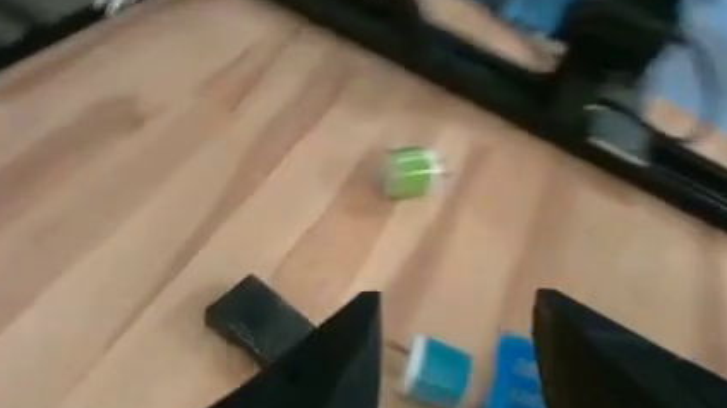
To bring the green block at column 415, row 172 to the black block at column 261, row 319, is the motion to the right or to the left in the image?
left
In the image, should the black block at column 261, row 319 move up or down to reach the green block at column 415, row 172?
up
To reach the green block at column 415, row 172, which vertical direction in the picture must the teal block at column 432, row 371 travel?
up
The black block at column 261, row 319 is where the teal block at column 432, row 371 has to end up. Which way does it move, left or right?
left
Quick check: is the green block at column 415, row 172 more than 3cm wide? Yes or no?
yes
